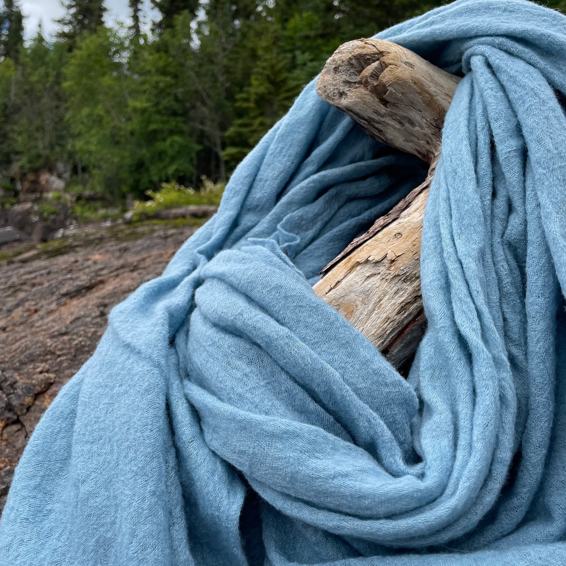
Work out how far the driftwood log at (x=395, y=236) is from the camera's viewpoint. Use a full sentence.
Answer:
Relative to the camera, the driftwood log at (x=395, y=236) sits at a depth of 22.4 inches.
